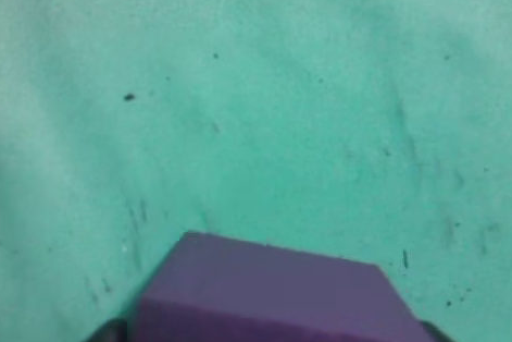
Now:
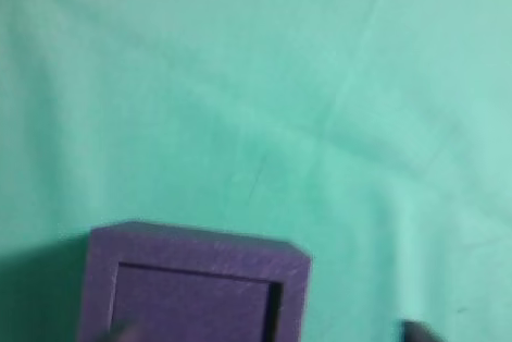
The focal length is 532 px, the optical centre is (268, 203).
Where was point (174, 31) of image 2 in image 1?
out of view
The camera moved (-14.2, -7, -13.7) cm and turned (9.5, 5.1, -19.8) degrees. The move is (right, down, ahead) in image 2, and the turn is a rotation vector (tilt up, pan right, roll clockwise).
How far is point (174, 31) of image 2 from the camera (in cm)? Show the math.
Match in image 1: out of view, so can't triangulate
Depth by eye ≈ 27.5 cm
